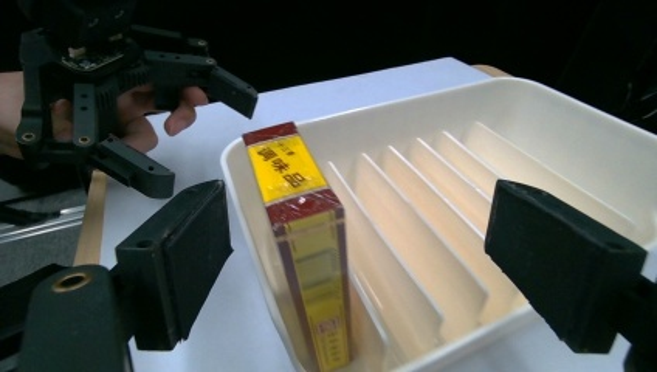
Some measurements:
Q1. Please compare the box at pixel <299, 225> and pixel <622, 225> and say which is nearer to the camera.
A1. box at pixel <299, 225>

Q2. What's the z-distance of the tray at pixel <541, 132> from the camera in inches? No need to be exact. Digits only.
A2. 10

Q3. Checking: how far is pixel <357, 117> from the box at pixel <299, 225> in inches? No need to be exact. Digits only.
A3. 5

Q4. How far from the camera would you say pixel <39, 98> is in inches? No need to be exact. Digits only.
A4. 7

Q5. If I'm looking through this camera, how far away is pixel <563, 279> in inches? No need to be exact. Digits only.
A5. 3

